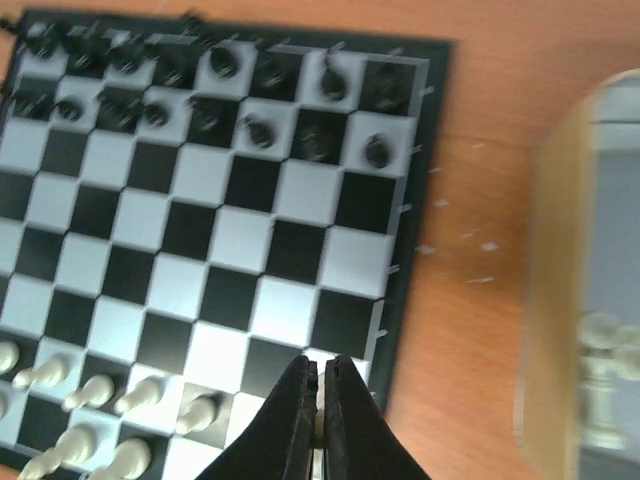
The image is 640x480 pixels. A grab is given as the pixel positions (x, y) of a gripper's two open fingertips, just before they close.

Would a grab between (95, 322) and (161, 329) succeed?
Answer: No

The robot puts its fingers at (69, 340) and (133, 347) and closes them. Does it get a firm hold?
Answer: No

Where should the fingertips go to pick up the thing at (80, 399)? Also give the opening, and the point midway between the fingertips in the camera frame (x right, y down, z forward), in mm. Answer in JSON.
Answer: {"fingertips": [[69, 415], [123, 369]], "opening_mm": 41, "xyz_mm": [-123, 85, 213]}

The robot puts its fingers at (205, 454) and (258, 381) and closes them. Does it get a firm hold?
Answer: No

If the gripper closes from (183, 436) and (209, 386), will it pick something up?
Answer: Yes

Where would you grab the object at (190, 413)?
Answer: [[189, 437], [211, 390]]

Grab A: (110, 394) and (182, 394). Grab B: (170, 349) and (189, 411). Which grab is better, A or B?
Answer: A

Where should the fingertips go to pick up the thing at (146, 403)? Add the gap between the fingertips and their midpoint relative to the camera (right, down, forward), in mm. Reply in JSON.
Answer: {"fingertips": [[121, 392], [170, 397]], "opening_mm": 29, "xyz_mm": [-93, 84, 208]}

